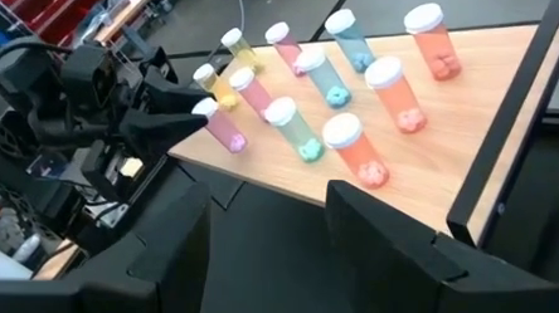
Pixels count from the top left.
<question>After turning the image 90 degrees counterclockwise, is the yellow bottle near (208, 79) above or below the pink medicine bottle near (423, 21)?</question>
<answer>below</answer>
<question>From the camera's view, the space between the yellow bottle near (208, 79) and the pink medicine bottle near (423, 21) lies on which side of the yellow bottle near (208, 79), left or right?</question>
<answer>right</answer>
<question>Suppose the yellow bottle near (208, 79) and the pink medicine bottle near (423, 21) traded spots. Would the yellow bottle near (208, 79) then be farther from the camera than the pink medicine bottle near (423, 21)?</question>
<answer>no</answer>
